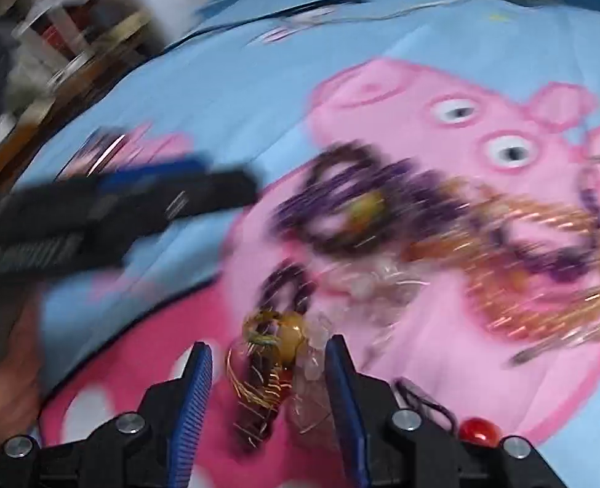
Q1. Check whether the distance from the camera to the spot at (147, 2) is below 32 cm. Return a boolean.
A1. False

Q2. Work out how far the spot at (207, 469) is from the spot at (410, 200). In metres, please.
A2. Looks like 0.136 m.

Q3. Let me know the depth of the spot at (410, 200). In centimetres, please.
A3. 15.9 cm or so.

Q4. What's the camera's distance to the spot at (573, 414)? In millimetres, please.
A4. 86 mm, roughly.

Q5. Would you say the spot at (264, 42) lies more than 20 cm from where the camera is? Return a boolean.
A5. True

